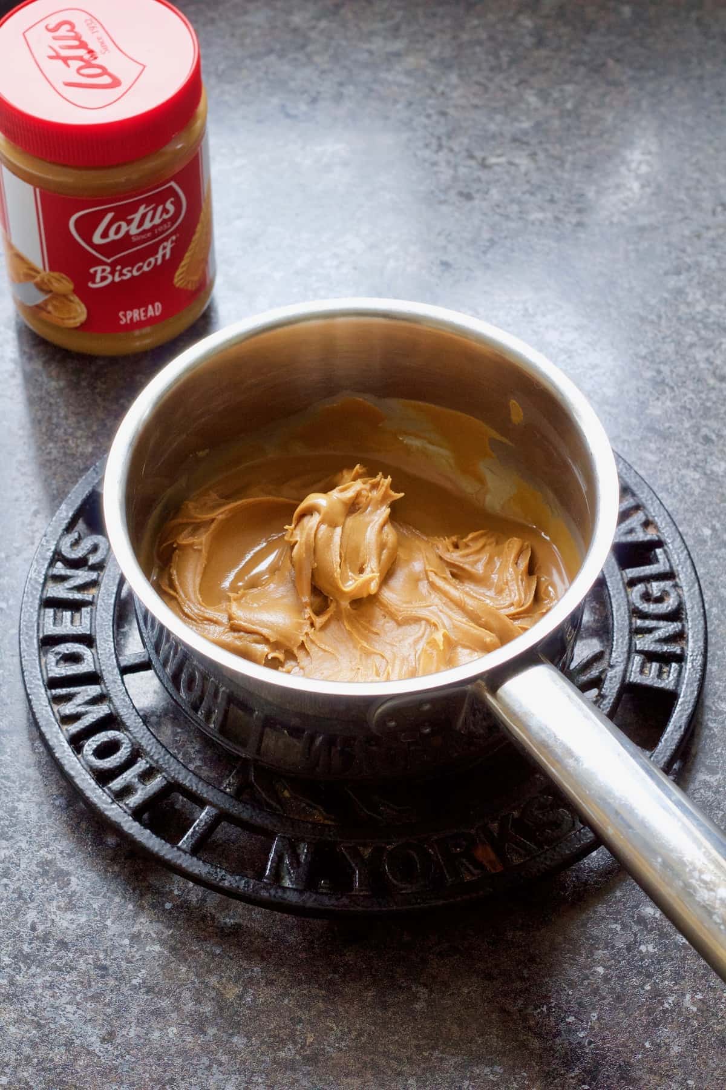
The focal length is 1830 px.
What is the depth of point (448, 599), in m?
0.628
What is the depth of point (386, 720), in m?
0.553
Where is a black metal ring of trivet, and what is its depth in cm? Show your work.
Position in the image: (347, 817)
Opposite edges: (48, 746), (690, 725)
Apparent span = sqrt((690 - 48)**2 + (746 - 725)**2) = 642 px
Real span ~ 21.5 cm
Depth = focal length * real span / apparent span = 1830 * 21.5 / 642 = 61.3 cm
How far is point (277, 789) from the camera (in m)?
0.612
